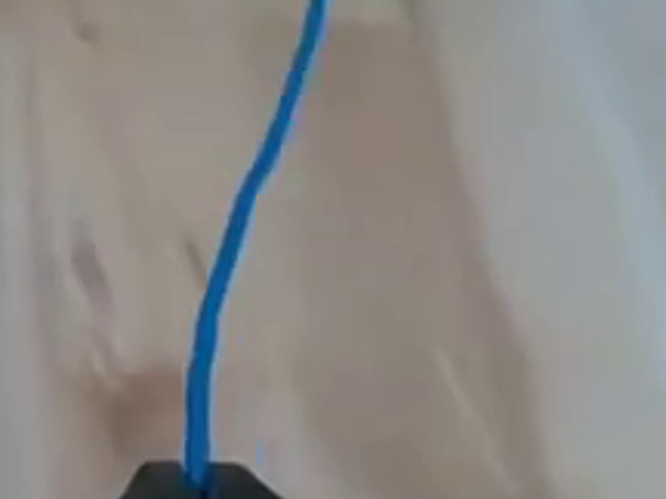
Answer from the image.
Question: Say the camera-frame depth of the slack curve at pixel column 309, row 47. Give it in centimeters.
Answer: 22.5 centimetres

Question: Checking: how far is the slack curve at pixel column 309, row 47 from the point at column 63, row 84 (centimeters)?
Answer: 5.7 centimetres

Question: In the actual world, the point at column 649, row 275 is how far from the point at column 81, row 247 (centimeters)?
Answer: 12.5 centimetres

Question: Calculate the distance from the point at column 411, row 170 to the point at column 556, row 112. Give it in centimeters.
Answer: 4.5 centimetres

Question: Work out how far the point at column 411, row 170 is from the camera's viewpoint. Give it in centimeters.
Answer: 22.0 centimetres

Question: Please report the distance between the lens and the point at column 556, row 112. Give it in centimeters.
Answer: 24.6 centimetres

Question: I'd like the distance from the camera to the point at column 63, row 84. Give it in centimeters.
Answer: 19.5 centimetres

